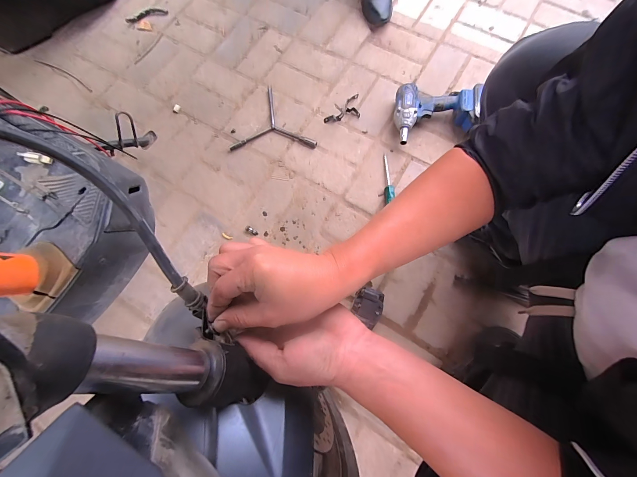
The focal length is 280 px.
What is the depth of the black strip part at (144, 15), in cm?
92.7
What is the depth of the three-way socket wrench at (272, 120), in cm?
78.2
